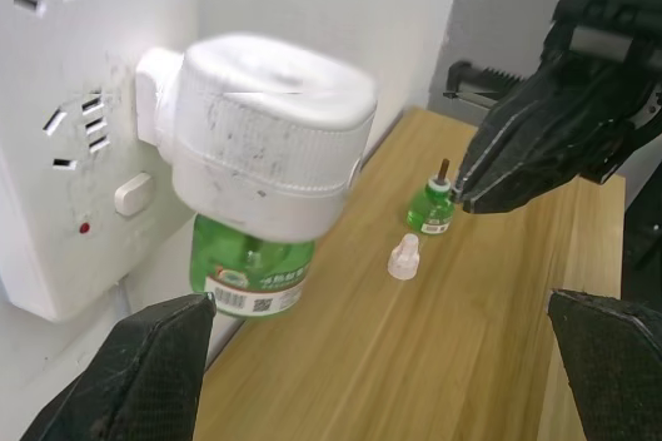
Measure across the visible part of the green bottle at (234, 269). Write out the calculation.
Real span ~ 4.0 cm
Edge pixels: (191, 259), (302, 285)
Apparent span = sqrt((302 - 191)**2 + (285 - 259)**2) = 114 px
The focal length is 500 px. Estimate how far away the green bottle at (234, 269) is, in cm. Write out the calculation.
Distance from the camera = focal length * real span / apparent span = 500 * 4.0 / 114 = 17.5 cm
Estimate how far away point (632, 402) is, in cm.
7.4
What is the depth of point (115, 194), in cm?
16.6
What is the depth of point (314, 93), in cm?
13.1
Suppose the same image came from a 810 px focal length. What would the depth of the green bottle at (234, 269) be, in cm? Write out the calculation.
Distance from the camera = focal length * real span / apparent span = 810 * 4.0 / 114 = 28.4 cm
